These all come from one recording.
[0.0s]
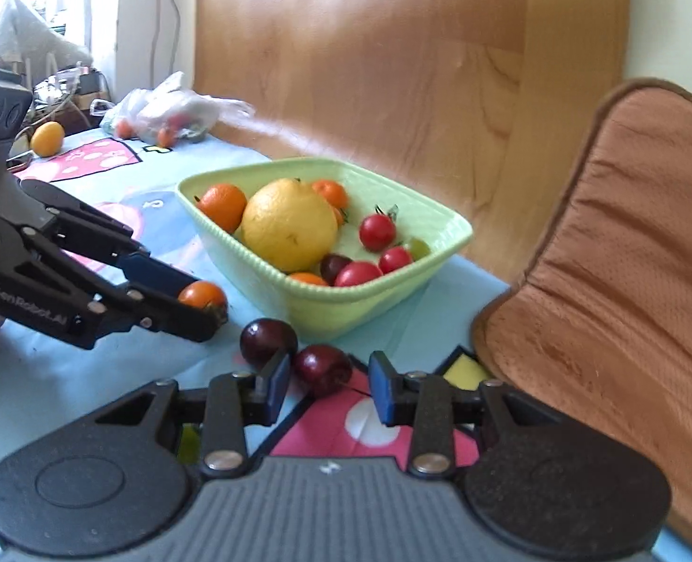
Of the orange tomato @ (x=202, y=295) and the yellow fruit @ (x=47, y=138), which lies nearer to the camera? the orange tomato
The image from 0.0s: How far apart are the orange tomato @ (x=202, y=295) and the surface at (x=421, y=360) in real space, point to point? 12.7 centimetres
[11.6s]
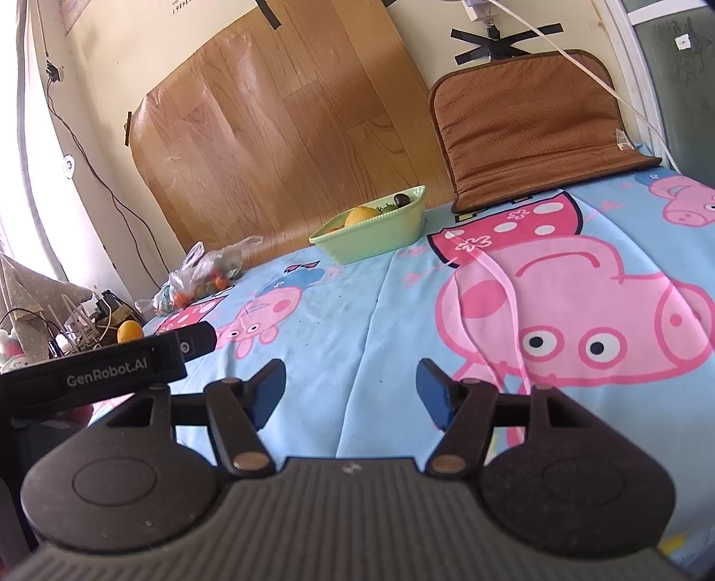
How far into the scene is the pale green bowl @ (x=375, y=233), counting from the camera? 42.8 centimetres
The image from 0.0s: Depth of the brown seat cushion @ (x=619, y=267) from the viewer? 22.7 centimetres
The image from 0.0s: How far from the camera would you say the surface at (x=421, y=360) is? 19.6 centimetres
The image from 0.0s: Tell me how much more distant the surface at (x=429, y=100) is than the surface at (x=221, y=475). 26.5 centimetres
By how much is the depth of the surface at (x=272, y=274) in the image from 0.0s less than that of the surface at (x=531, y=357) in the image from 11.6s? 2.9 centimetres
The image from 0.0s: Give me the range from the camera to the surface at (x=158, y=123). 45.2 centimetres
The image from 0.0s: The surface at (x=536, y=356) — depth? 19.6 centimetres
